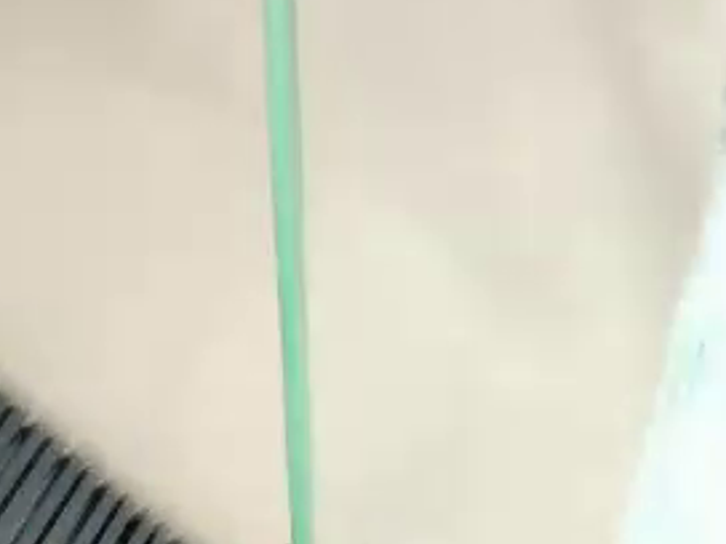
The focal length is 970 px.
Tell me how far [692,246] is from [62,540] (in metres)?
0.486

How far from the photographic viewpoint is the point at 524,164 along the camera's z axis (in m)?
0.530

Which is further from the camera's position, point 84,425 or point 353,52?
point 353,52

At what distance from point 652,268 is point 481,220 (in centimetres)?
15.9

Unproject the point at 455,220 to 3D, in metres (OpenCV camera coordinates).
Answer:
(0.046, -0.026, 0.478)

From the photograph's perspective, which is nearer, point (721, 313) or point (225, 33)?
point (225, 33)

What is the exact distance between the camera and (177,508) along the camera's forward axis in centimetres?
33.5

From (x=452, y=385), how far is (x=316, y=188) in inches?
4.35

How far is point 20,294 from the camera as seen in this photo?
1.043 ft

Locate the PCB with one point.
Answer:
(286, 262)

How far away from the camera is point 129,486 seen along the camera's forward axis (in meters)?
0.325

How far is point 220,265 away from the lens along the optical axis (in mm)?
377

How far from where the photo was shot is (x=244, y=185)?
39.6 cm

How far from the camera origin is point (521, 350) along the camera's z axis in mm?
484

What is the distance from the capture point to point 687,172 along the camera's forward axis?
66.0 centimetres

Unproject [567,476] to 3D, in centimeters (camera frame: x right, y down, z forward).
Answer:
(10.6, 10.4, 48.3)

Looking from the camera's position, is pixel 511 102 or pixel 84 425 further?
pixel 511 102

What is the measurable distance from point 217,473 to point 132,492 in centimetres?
3.7
